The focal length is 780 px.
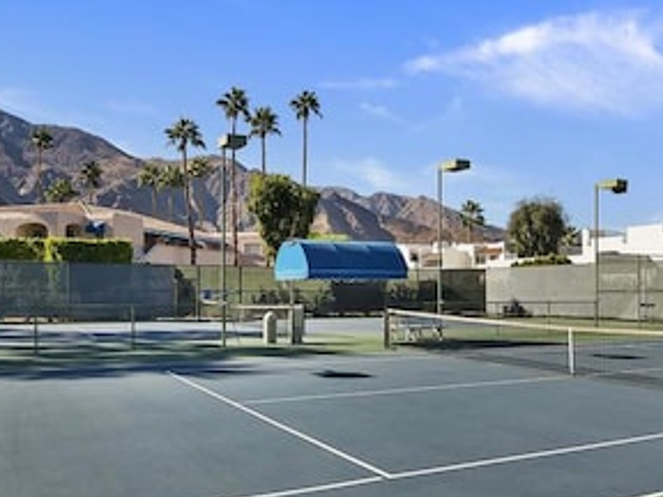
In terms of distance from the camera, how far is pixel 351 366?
826 inches

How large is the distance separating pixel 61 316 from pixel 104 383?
2740 cm

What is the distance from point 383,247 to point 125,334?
44.2 ft

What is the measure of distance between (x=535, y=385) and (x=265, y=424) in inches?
279

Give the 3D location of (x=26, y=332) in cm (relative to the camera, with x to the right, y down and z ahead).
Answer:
(-1339, 372, 3440)

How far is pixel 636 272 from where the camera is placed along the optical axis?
43.3 m

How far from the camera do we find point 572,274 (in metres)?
47.3

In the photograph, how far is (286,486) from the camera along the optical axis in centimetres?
843

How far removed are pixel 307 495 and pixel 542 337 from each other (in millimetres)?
25858

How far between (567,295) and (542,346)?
2127cm

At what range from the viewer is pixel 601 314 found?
45.1 m

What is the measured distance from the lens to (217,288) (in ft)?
174

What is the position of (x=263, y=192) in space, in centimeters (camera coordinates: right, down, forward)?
(-645, -531, 7470)

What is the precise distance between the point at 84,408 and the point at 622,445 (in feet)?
28.7

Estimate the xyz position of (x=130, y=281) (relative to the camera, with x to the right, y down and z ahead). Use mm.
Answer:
(-11499, 1943, 44763)

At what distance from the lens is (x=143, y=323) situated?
142ft

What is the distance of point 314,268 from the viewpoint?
34745 millimetres

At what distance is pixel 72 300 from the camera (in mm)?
42263
